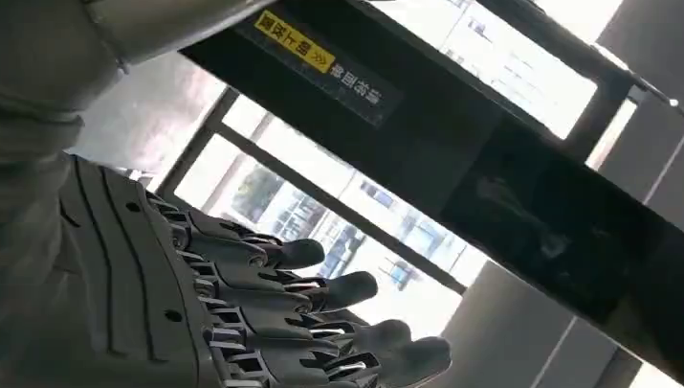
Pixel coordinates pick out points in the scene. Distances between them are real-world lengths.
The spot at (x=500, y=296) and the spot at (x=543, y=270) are 2.17 meters apart.
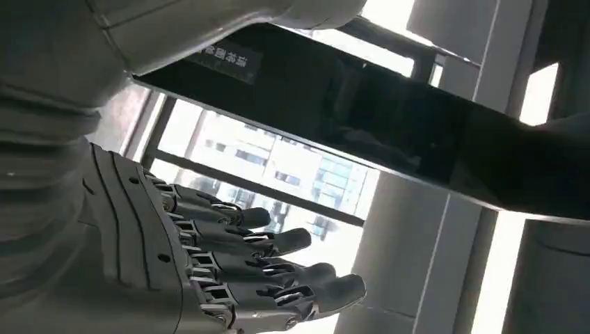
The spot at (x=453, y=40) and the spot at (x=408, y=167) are 3.89 meters apart.
